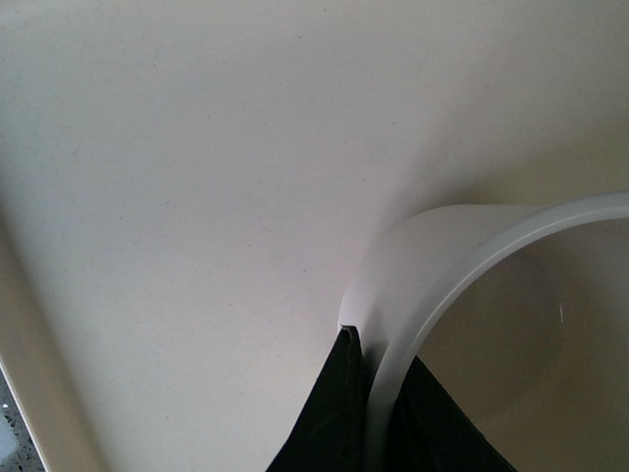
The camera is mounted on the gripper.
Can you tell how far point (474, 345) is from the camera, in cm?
16.3cm

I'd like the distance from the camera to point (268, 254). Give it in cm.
16.9cm

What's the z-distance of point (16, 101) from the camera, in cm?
16.3cm

